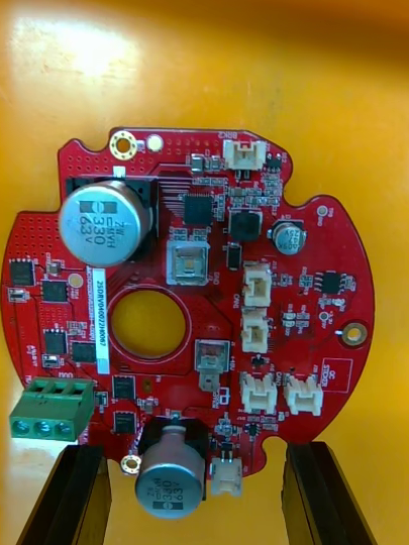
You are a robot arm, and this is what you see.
Query: So how far away from us is the green terminal block located at (53, 410) in this picture? [cm]
Result: 9.2
Query: Less than 5 cm between the lens and the round red circuit board located at (185, 309)?
Result: no
Query: How far does the green terminal block located at (53, 410) sit from the round red circuit board located at (185, 309)? [cm]
Result: 3.9
Query: Could you estimate how far pixel (206, 414) is from the camera? [cm]
Result: 10.3
Query: distance from camera to pixel (245, 92)? [cm]
Result: 9.2
Query: What's the as-the-crow-flies distance from pixel (271, 255) to pixel (25, 159)? [cm]
Result: 6.1
Query: What's the z-distance of pixel (271, 255) from the camera? [cm]
Result: 9.1
Query: is pixel (216, 233) further away than 4 cm from cam
Result: yes
